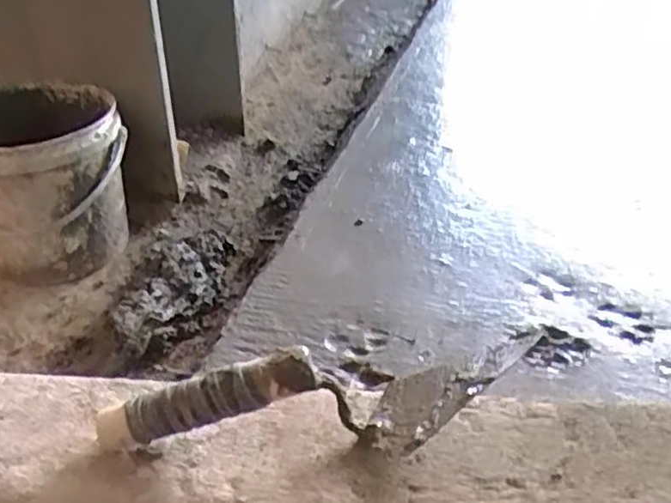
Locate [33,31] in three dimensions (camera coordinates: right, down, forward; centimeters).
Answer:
(-42.7, -31.2, 95.7)

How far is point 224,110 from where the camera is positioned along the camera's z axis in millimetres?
1236

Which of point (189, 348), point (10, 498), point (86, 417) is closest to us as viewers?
point (10, 498)

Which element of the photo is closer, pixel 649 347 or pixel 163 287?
pixel 649 347

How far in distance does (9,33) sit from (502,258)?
750 millimetres

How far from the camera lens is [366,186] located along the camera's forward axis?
929 millimetres

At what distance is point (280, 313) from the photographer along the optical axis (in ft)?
2.248

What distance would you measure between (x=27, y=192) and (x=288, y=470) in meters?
0.541

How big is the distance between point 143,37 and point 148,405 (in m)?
0.639

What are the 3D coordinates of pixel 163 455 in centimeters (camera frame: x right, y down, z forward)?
(-11.0, 13.0, 43.2)

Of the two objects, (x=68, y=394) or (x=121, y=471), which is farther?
(x=68, y=394)

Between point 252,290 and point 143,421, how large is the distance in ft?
0.988

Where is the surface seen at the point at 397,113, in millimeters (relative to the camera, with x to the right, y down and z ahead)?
(111, -247, 1222)

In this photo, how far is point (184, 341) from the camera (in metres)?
0.750

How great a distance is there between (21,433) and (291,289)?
0.323 m

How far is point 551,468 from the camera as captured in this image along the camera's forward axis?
42.5 cm

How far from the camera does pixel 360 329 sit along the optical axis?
66.0 cm

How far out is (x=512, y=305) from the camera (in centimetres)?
69.3

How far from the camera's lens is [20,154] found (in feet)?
2.515

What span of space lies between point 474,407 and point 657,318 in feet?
1.020

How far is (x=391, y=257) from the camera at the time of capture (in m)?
0.785

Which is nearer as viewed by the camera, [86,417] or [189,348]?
[86,417]

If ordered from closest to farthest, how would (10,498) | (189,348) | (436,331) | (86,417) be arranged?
(10,498) → (86,417) → (436,331) → (189,348)
